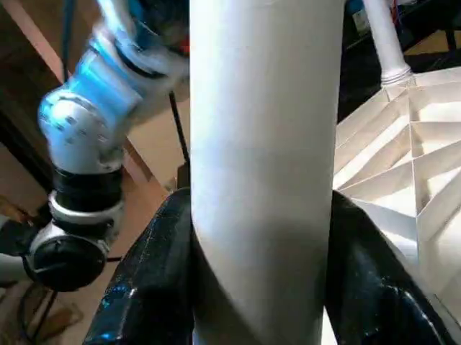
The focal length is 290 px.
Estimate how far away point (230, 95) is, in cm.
6.3
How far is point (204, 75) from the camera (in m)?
0.067
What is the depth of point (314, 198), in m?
0.069
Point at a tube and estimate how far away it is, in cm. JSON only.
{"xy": [264, 57], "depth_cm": 6.0}
